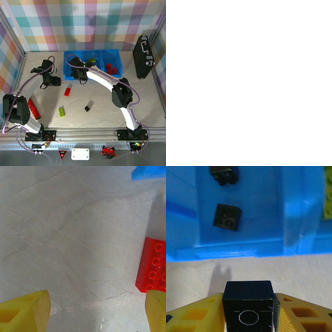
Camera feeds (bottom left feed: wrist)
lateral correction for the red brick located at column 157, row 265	right
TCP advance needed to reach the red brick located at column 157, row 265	8.2 centimetres
